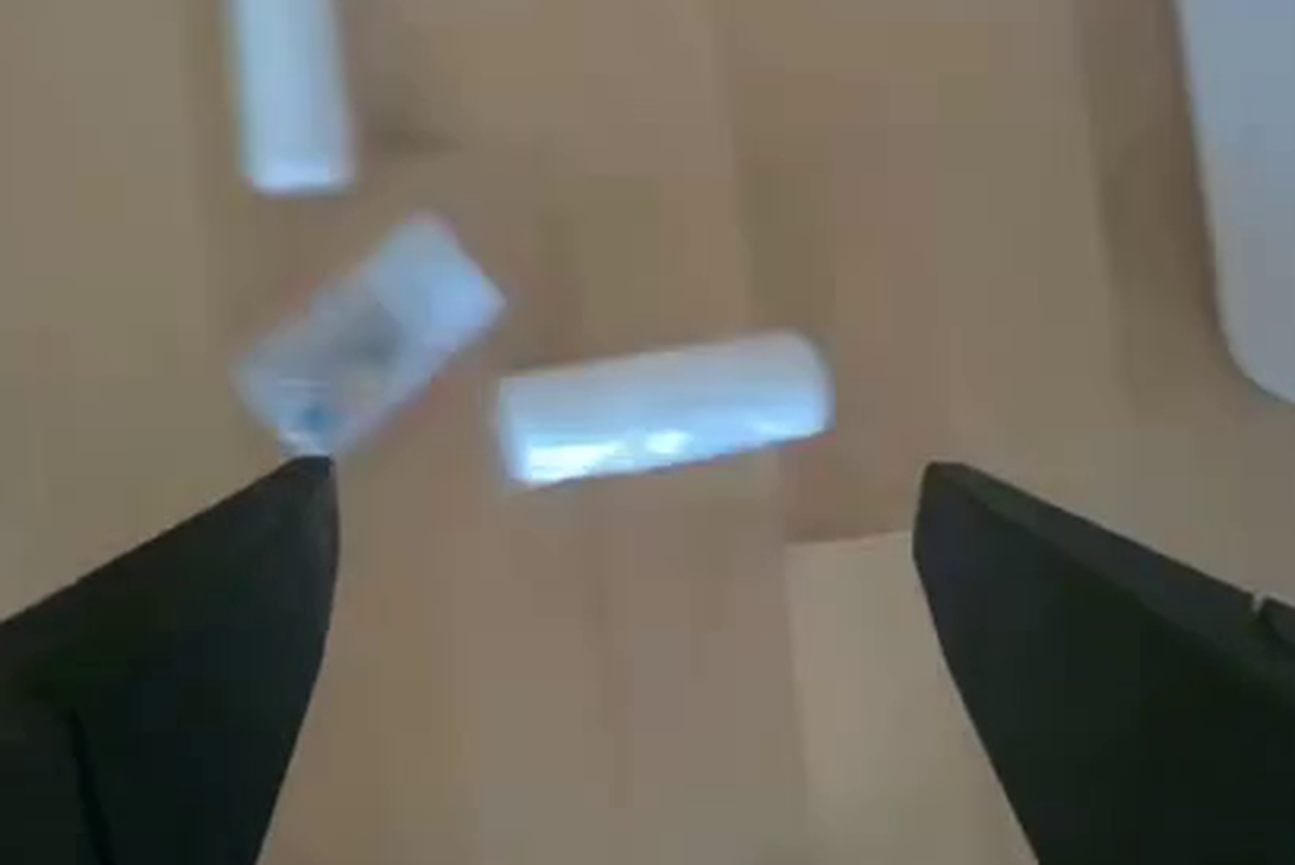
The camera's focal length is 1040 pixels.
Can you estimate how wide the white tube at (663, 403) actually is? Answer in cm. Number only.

2.8

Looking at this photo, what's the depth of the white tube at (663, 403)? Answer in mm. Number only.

249

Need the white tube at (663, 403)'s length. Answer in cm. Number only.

8.2

